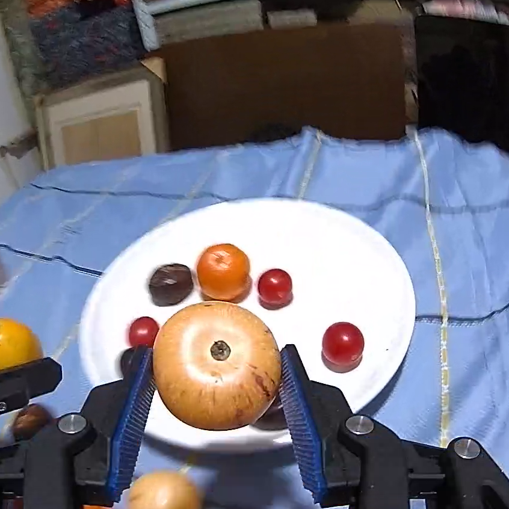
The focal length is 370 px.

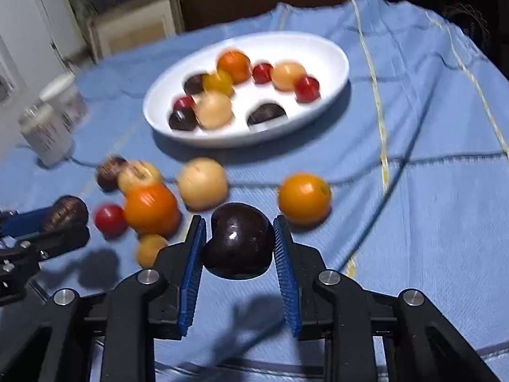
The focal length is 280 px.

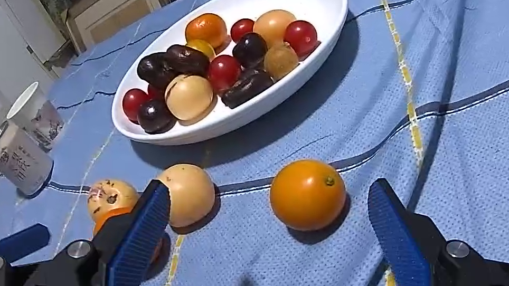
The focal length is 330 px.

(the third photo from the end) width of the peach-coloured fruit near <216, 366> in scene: 38 mm
